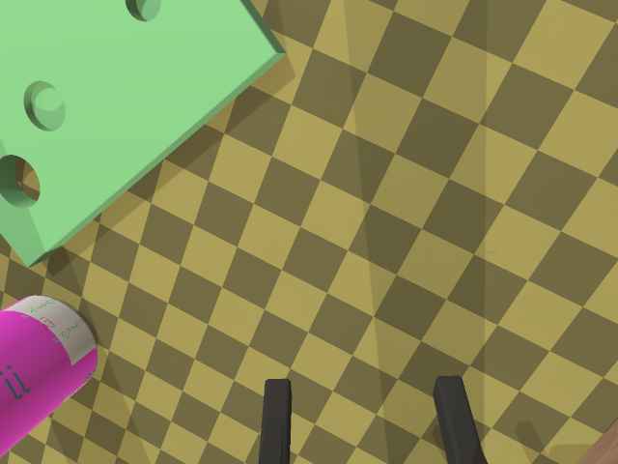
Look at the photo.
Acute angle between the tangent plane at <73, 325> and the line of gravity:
0 deg
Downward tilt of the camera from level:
66 deg
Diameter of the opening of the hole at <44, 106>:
2.5 cm
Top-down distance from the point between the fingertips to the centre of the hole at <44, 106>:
18.9 cm
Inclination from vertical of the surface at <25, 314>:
0 deg
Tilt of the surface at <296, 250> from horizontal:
0 deg
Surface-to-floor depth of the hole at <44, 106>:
0.5 cm
